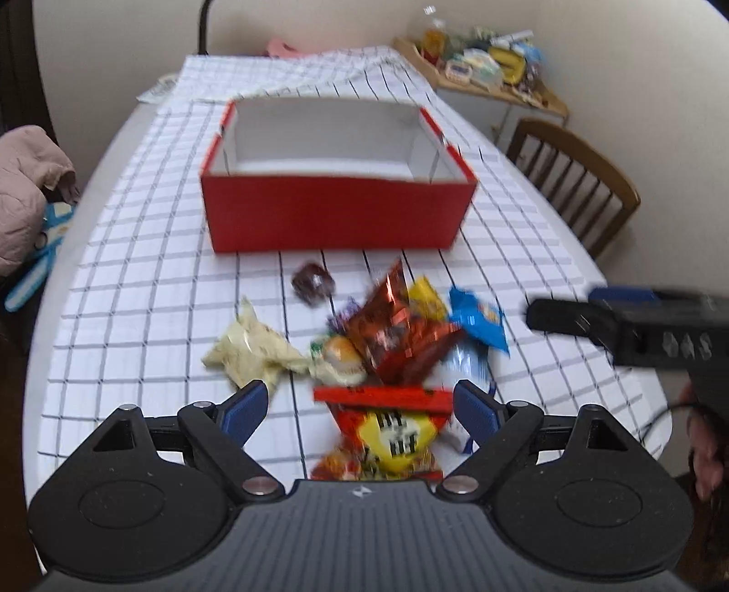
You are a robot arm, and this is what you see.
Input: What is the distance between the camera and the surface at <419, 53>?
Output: It's about 85.0 centimetres away.
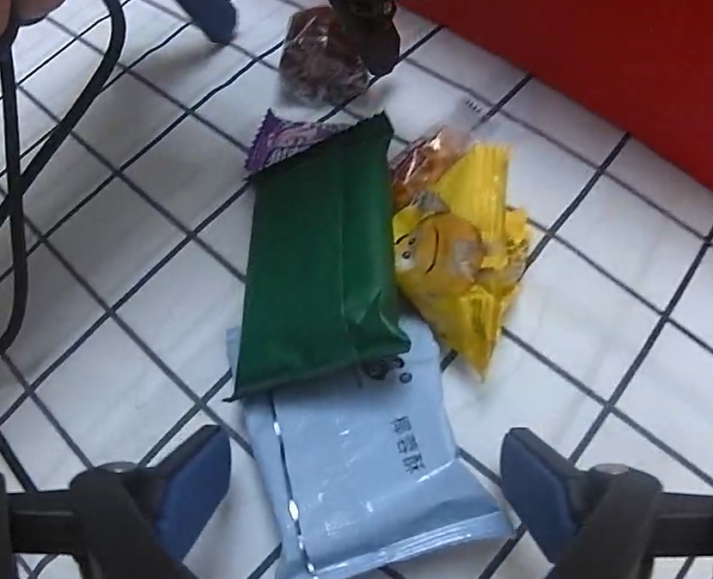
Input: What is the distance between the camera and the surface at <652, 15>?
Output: It's about 17.8 centimetres away.
